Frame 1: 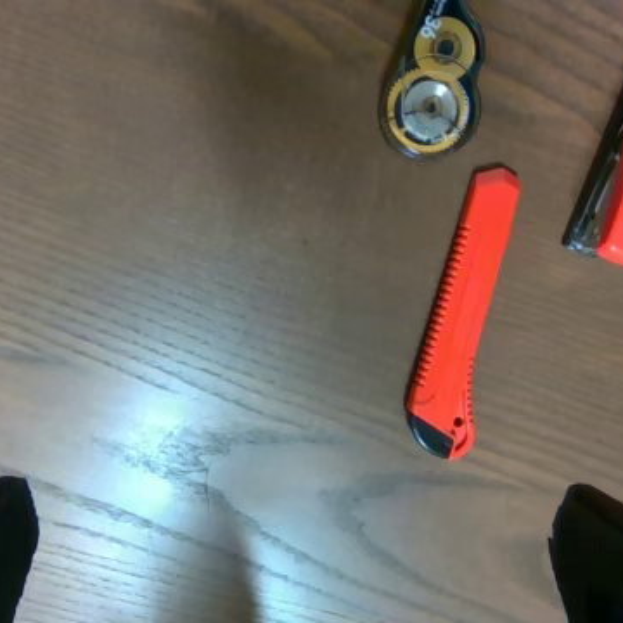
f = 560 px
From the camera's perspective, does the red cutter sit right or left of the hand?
right
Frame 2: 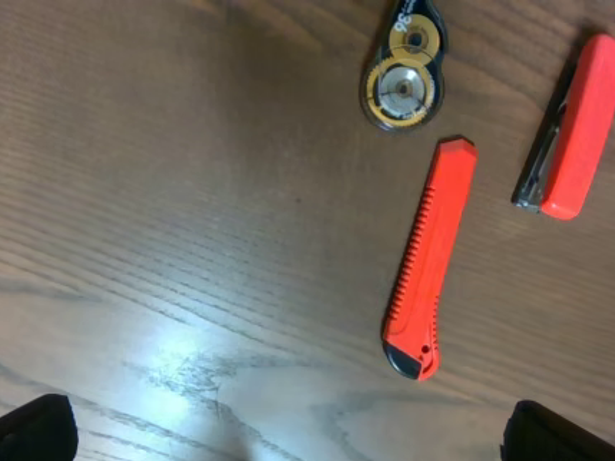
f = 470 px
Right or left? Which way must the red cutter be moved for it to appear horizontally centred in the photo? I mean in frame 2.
left
